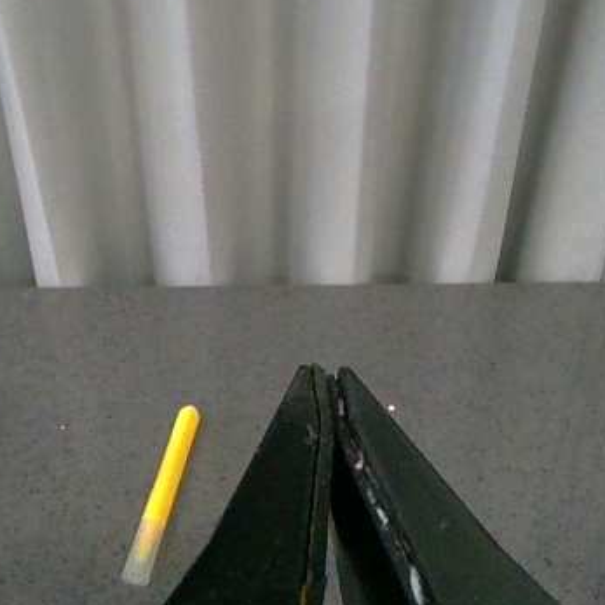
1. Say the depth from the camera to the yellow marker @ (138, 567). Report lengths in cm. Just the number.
39.3
